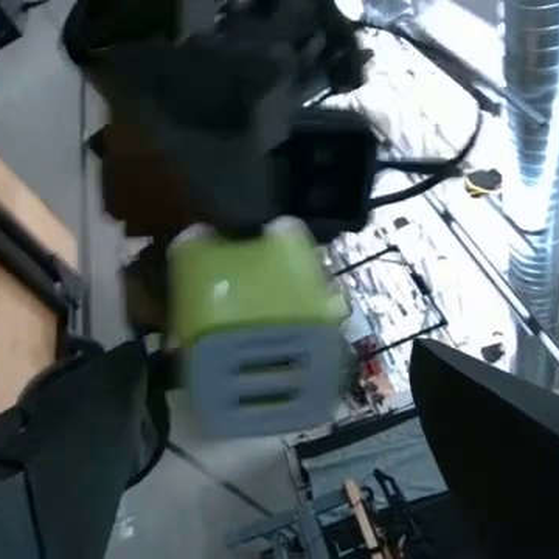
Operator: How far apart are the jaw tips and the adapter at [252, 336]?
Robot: 1.7 cm
